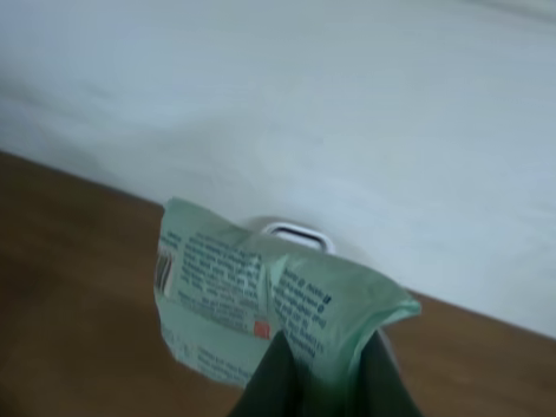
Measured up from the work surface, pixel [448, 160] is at 225 millimeters.
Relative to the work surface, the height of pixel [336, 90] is 265 millimeters.
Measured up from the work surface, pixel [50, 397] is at 0 millimeters.
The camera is 447 millimeters above the work surface.
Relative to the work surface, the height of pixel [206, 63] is 252 millimeters.
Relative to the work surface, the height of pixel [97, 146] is 76 millimeters.
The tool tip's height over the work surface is 356 millimeters.
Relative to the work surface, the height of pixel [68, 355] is 0 millimeters.
